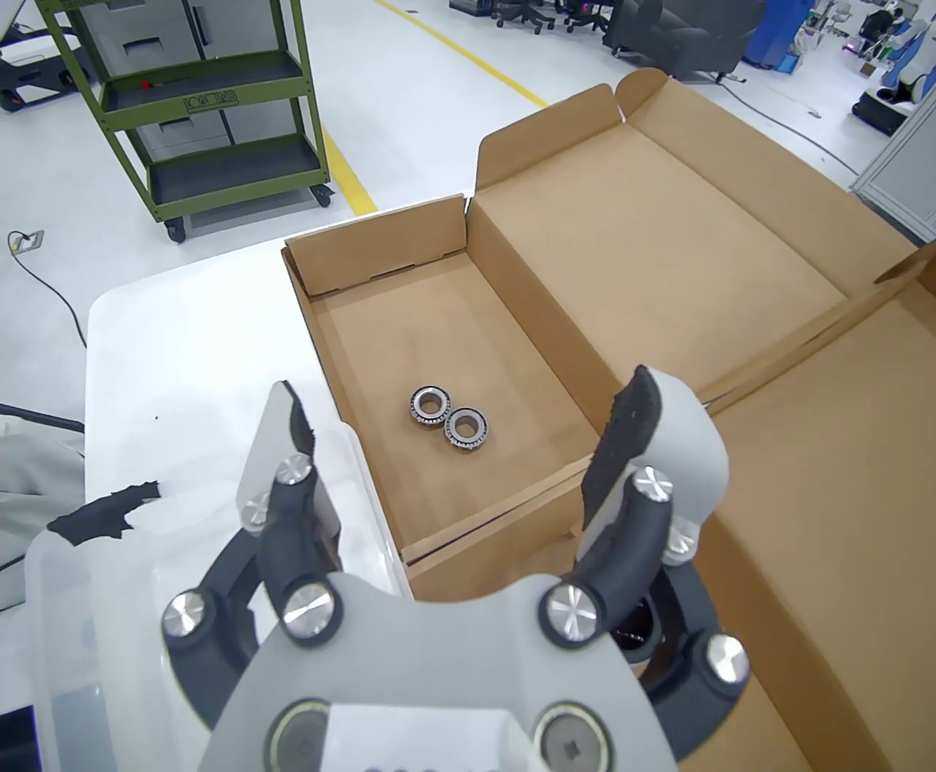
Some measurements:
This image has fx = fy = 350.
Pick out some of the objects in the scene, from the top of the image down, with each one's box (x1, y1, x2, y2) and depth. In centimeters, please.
- green utility cart: [37, 0, 333, 243]; 99.7 cm
- black sofa: [604, 0, 766, 78]; 213.4 cm
- gray metal cabinet: [191, 0, 278, 58]; 107.1 cm
- gray metal cabinet: [81, 0, 200, 77]; 97.6 cm
- brown cardboard box: [284, 70, 929, 772]; 35.7 cm
- gray metal cabinet: [224, 99, 297, 143]; 133.0 cm
- gray metal cabinet: [137, 112, 230, 162]; 127.6 cm
- metal roller bearing: [410, 385, 451, 428]; 32.7 cm
- metal roller bearing: [445, 407, 488, 451]; 31.0 cm

